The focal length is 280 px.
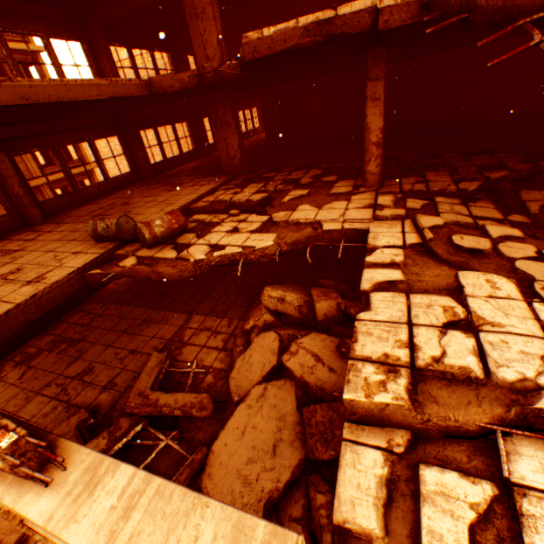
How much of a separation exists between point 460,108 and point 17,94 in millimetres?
14156

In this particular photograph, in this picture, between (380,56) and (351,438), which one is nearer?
(351,438)

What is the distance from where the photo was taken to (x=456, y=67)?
10.8 metres

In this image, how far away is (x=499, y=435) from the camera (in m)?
2.07

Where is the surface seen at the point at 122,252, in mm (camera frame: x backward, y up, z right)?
(-5878, 415, -3160)

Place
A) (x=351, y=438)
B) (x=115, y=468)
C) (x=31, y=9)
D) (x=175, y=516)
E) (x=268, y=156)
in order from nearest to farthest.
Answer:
1. (x=175, y=516)
2. (x=115, y=468)
3. (x=351, y=438)
4. (x=31, y=9)
5. (x=268, y=156)

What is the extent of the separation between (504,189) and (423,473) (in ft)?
21.8

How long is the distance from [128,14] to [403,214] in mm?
11263

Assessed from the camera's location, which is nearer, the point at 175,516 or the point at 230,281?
the point at 175,516

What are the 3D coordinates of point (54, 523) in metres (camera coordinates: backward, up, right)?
(-1.74, -1.57, -1.35)

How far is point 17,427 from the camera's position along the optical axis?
6.47 feet

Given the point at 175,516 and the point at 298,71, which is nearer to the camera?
the point at 175,516

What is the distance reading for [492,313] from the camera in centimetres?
283

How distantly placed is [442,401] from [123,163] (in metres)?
65.9

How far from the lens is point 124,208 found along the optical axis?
8704mm

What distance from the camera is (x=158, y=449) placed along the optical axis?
4.83m

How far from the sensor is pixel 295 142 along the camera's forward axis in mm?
14218

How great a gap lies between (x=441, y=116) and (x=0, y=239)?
16.2 m

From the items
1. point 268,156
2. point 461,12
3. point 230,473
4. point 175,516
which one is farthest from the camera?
point 268,156

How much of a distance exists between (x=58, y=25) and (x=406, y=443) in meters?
14.0

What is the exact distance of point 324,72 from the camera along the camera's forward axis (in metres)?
8.92

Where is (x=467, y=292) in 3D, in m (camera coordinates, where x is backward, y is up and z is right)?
(-3.16, -0.23, 2.20)

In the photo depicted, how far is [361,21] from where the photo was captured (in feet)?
12.7
